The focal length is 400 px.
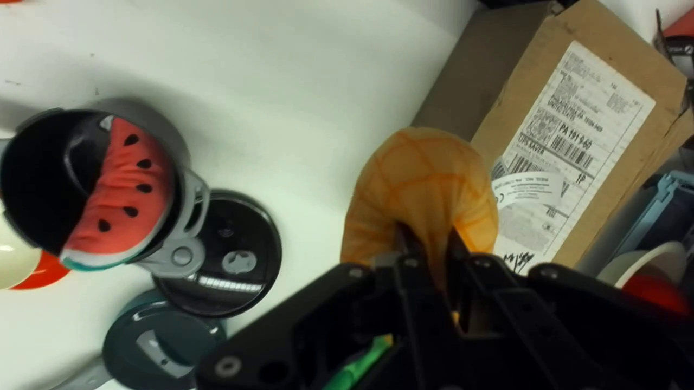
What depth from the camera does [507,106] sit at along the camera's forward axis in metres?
0.306

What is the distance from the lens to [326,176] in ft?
1.332

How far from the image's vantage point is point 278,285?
0.436 m

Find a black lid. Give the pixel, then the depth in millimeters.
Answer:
(217, 233), 369 millimeters

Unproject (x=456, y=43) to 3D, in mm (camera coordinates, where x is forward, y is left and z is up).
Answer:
(393, -106, 152)

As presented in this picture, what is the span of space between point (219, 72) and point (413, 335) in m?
0.321

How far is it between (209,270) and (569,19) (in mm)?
364

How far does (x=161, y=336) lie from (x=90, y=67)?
9.75 inches

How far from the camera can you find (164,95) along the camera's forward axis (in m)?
0.342

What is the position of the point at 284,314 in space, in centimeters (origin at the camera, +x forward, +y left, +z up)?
(10.1, 1.6, -3.0)

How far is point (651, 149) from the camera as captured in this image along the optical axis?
342 mm

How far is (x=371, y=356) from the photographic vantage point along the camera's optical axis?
12.7cm

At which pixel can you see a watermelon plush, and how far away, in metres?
[127, 195], 0.289 metres

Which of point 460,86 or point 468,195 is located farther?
point 460,86

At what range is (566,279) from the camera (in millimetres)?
116

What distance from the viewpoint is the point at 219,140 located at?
1.204 ft

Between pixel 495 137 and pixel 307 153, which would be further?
pixel 307 153

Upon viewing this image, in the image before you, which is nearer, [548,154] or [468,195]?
[468,195]

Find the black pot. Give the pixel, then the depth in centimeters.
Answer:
[40, 162], 29.9 centimeters

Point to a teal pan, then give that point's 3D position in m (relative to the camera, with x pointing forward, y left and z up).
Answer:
(157, 341), at (0.377, 0.181, -0.138)

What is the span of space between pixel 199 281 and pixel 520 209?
295 millimetres
